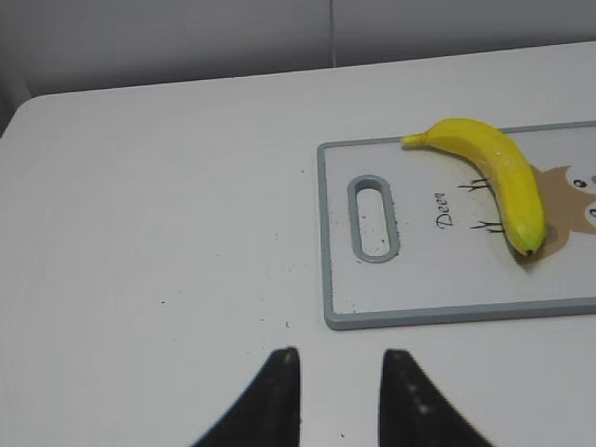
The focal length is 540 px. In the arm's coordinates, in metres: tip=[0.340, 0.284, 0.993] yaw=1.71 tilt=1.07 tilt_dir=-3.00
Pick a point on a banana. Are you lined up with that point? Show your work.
Banana: at (472, 140)
Where the gripper would land, going straight down: below the image
Gap right in the image ≈ 0.126 m
Gap up in the image ≈ 0.348 m
Image right, in the arm's axes = (cos(yaw), sin(yaw)) = (cos(1.71), sin(1.71)) = (-0.139, 0.990)
Image up, in the arm's axes = (-sin(yaw), cos(yaw)) = (-0.990, -0.139)
Move = gap right · image right + gap up · image up = 0.126 · (-0.139, 0.990) + 0.348 · (-0.990, -0.139) = (-0.362, 0.076) m
New position = tip + move = (0.340, 0.284) + (-0.362, 0.076) = (-0.022, 0.360) m
Length of the move = √((-0.362)² + 0.076²) = 0.370 m
Lined up (within 0.02 m)? 0.370 ≥ 0.02, so no
